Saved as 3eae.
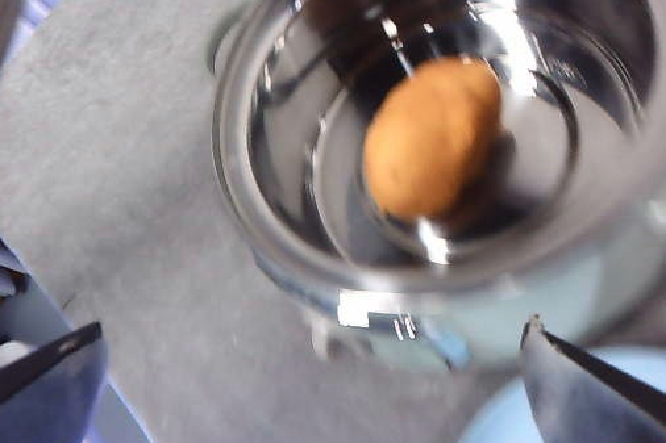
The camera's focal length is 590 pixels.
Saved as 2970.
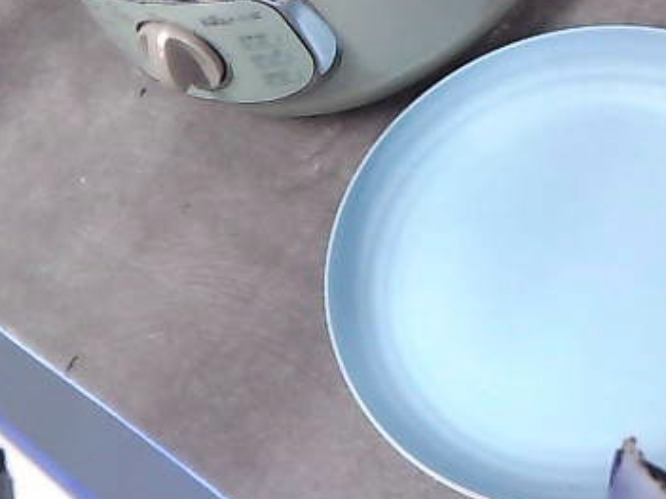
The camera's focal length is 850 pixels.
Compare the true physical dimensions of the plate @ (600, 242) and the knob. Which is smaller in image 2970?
the knob
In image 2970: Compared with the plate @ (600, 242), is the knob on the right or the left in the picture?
left
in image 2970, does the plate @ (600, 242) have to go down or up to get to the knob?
up
